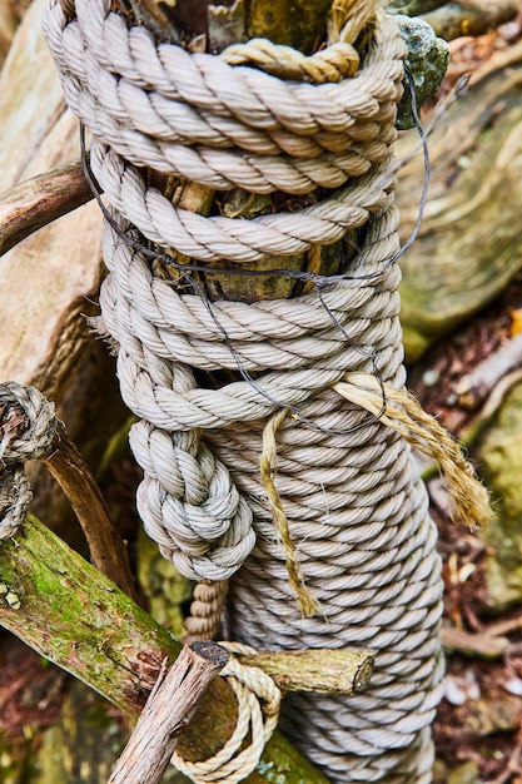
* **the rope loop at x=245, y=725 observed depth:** 74.9cm.
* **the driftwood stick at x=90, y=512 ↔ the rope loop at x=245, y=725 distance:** 17.5cm.
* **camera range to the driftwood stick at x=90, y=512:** 80.1cm.
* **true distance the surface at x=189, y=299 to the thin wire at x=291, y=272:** 6.0cm.
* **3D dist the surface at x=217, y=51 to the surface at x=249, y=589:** 35.6cm.
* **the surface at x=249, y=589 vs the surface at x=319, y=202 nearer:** The surface at x=319, y=202.
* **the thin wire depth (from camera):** 66.0cm.
